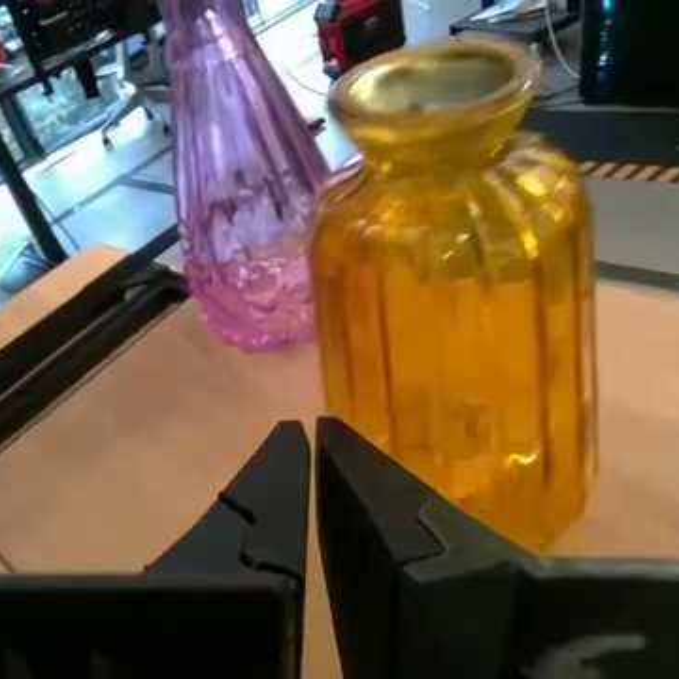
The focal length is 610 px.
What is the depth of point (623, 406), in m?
0.175
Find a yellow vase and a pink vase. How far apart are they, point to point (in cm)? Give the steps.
Yellow vase: pixel (453, 248), depth ≈ 10.8 cm
Pink vase: pixel (251, 170), depth ≈ 19.8 cm
Difference in the image plane ≈ 5.2 cm
Depth difference = 19.8 − 10.8 = 9.0 cm
Straight-line distance = √(difference in the image plane² + depth difference²) = √(5.2² + 9.0²) = 10.4 cm
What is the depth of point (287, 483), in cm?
7.9
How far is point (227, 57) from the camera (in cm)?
18.8
